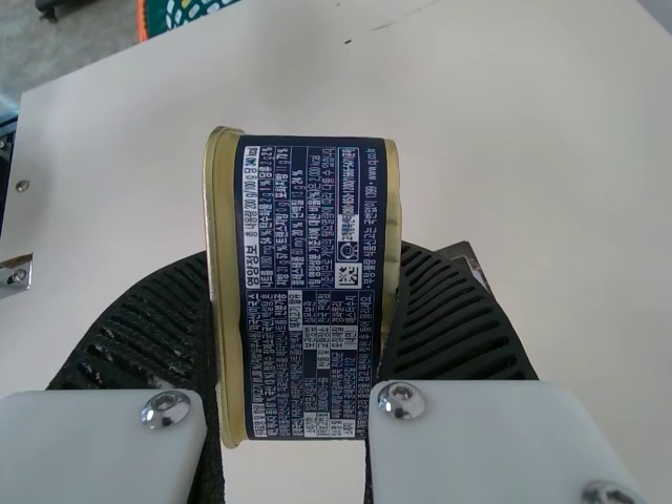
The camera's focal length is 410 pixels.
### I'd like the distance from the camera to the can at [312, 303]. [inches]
4.0

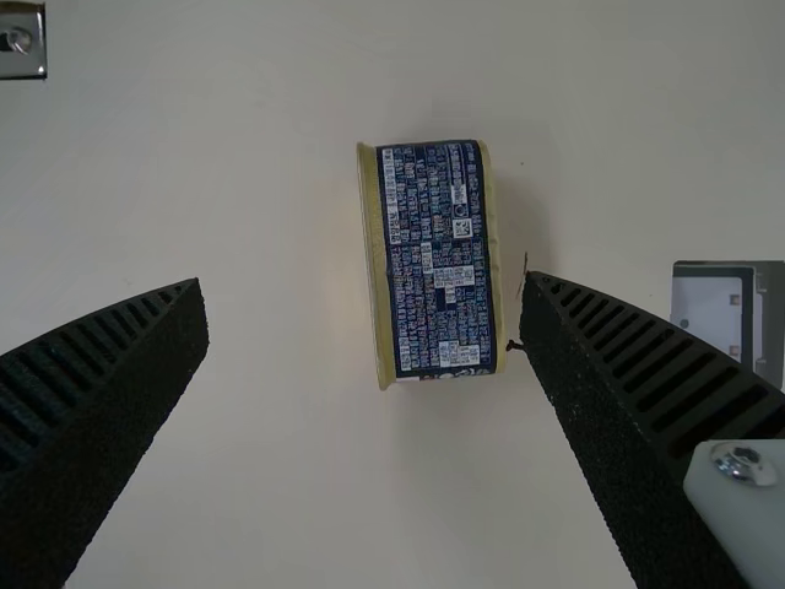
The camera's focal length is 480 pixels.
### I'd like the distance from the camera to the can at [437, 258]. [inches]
7.3

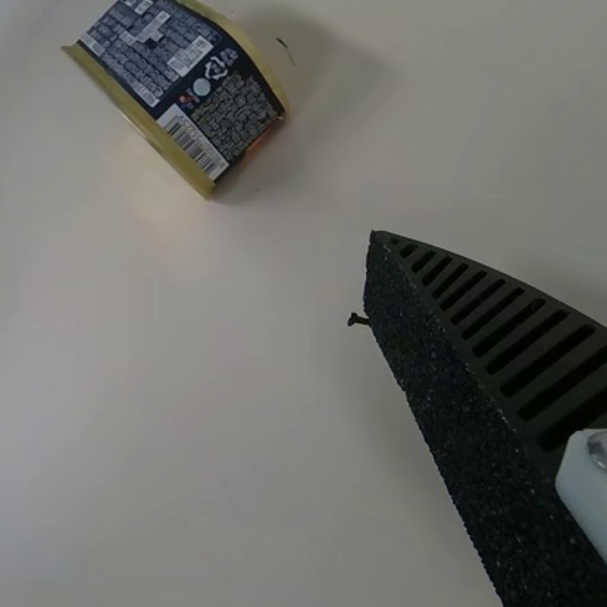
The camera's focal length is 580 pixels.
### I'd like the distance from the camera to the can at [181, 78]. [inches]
8.1

